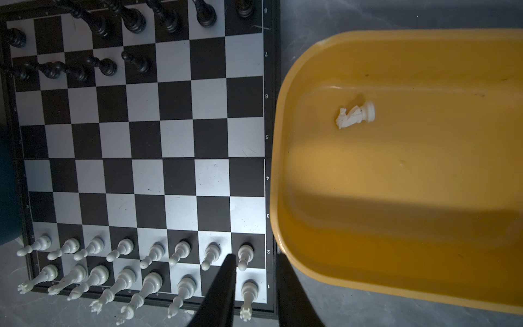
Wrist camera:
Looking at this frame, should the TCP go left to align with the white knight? no
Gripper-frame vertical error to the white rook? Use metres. down: 0.108 m
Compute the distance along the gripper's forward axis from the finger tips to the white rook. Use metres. approx. 0.044 m
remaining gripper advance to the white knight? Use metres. approx. 0.105 m
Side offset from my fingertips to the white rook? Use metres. left: 0.005 m
